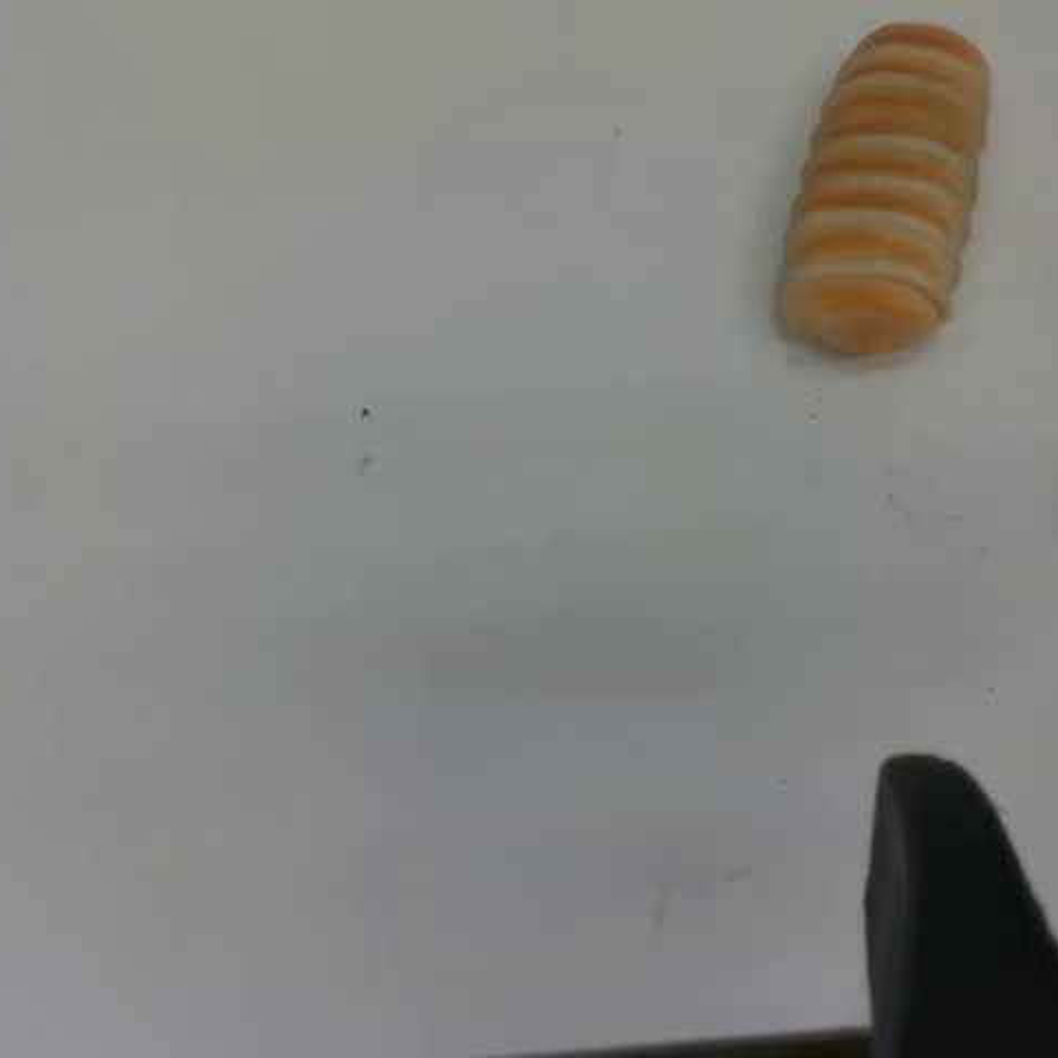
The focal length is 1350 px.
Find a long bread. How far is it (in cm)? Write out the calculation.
Pixel: (889, 188)
Endpoints: (802, 173), (973, 209)
Size in pixels = sqrt((973 - 802)**2 + (209 - 173)**2) = 175 px
Actual size ~ 6.3 cm
Depth = focal length * actual size / size in pixels = 1350 * 6.3 / 175 = 48.6 cm
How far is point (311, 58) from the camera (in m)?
0.58
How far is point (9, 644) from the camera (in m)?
0.47
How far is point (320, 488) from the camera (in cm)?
48.8
